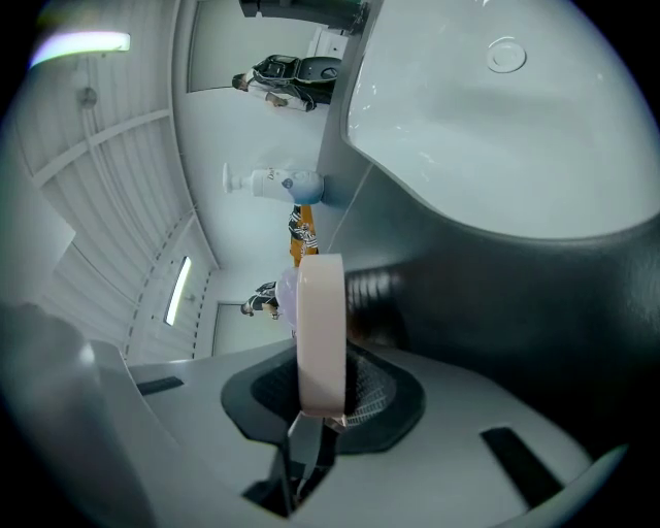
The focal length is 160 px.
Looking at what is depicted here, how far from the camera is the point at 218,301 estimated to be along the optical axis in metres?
3.477

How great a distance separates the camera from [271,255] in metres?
4.072

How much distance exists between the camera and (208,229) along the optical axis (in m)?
3.026

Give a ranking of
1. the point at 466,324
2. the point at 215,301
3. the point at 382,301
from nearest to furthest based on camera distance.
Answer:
the point at 466,324 → the point at 382,301 → the point at 215,301

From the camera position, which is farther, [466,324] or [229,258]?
[229,258]

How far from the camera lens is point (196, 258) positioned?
3029 mm

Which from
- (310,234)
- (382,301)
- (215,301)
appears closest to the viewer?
(382,301)

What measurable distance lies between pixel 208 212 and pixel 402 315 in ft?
12.623

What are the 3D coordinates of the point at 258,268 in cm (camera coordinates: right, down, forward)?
(-209.9, 20.8, 432.8)

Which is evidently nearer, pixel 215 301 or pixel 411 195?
pixel 411 195

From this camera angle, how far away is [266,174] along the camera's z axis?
231mm

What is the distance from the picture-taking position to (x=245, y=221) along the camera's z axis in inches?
122.13

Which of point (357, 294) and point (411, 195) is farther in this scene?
point (357, 294)

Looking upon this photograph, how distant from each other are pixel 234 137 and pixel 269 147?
59.8cm

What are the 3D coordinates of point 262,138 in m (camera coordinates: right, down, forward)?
(-1.057, -1.941, 1.952)

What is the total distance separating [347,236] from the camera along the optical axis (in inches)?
6.69

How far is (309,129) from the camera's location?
198.2 cm

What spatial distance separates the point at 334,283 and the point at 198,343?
4444 millimetres

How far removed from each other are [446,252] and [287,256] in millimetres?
4341

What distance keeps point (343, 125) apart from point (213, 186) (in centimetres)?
328.6

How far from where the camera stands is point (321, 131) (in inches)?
79.87

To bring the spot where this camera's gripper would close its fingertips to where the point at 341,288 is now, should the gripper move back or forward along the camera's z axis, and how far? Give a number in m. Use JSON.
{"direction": "back", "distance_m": 0.028}

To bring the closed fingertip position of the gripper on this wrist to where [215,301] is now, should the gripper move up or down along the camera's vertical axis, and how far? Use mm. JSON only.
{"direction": "down", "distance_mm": 992}

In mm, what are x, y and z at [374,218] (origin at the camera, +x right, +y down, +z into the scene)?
(36, -34, 117)

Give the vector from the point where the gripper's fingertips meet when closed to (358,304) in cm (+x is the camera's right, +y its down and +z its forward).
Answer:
(3.4, -1.2, 3.5)

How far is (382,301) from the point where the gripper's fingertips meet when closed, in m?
0.051

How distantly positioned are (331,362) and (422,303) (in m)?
0.058
